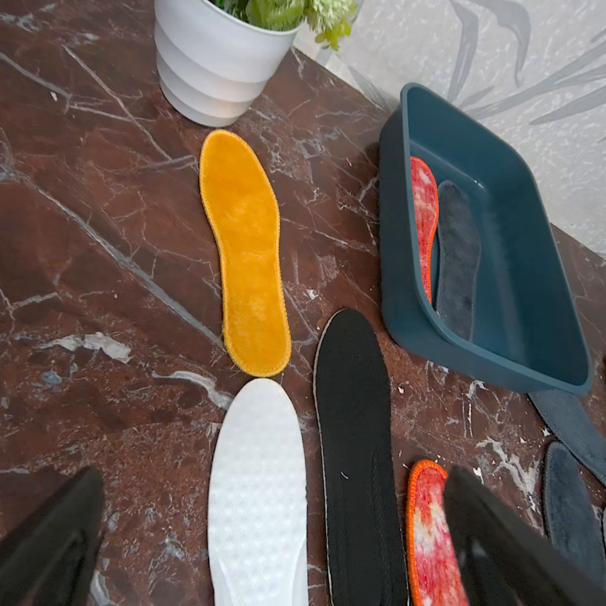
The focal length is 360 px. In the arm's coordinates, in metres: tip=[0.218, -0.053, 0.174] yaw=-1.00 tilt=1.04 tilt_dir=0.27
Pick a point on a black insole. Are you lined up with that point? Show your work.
Black insole: at (351, 376)
Spot straight below the gripper: (158, 490)
Error right in the picture ≈ 0.153 m
Error up in the picture ≈ 0.083 m
Picture right, in the arm's axes = (cos(yaw), sin(yaw)) = (cos(-1.00), sin(-1.00)) = (0.540, -0.841)
Picture up, in the arm's axes = (-sin(yaw), cos(yaw)) = (0.841, 0.540)
Move = error right × picture right + error up × picture up = 0.153 × (0.540, -0.841) + 0.083 × (0.841, 0.540) = (0.152, -0.084) m
Goal = tip + move = (0.218, -0.053) + (0.152, -0.084) = (0.370, -0.137) m
Distance to move = √(0.152² + (-0.084)²) = 0.174 m
Lined up (within 0.02 m)? 0.174 ≥ 0.02, so no
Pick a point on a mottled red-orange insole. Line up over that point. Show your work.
Mottled red-orange insole: at (433, 571)
Spot straight below the gripper: (158, 490)
Error right in the picture ≈ 0.216 m
Error up in the picture ≈ -0.052 m
Picture right, in the arm's axes = (cos(yaw), sin(yaw)) = (cos(-1.00), sin(-1.00)) = (0.540, -0.841)
Picture up, in the arm's axes = (-sin(yaw), cos(yaw)) = (0.841, 0.540)
Move = error right × picture right + error up × picture up = 0.216 × (0.540, -0.841) + (-0.052) × (0.841, 0.540) = (0.073, -0.210) m
Goal = tip + move = (0.218, -0.053) + (0.073, -0.210) = (0.291, -0.263) m
Distance to move = √(0.073² + (-0.210)²) = 0.222 m
Lined up already (within 0.02 m)? 0.222 ≥ 0.02, so no
